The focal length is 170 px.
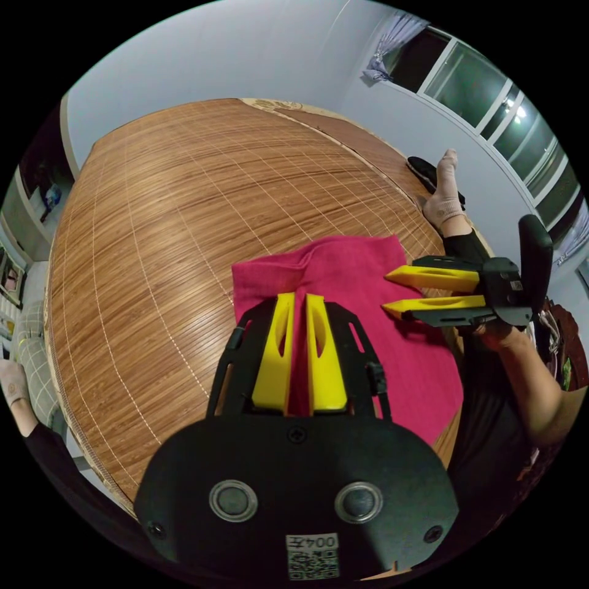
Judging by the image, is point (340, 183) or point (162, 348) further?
point (340, 183)

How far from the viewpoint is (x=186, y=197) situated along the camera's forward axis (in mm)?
208

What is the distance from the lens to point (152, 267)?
0.159m

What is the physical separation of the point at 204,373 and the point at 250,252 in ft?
0.474

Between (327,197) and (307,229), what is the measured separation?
0.110 m

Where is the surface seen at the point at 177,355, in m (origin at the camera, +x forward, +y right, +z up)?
(0.138, -0.116, -0.053)

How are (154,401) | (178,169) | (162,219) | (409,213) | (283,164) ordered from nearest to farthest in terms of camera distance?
(154,401), (162,219), (178,169), (283,164), (409,213)

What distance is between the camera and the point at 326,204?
27.8 cm

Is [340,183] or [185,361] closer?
[185,361]

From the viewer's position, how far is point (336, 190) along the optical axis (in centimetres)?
30.8

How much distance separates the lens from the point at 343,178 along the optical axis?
34.0cm

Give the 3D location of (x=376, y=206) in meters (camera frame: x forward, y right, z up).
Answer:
(0.329, 0.178, 0.209)

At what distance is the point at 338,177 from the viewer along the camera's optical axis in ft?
1.104

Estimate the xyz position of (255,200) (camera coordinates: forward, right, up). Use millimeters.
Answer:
(239, -64, 155)

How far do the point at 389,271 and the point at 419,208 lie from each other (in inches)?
15.97

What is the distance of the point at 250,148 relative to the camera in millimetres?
305

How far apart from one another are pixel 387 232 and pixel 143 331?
41.2 centimetres

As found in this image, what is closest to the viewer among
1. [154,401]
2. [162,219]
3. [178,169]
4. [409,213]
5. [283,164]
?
[154,401]

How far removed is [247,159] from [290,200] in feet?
0.520

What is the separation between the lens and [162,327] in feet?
0.468

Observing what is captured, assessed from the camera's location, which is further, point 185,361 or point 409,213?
point 409,213

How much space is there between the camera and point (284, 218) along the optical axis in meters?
0.239

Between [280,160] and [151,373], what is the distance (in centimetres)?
43.4
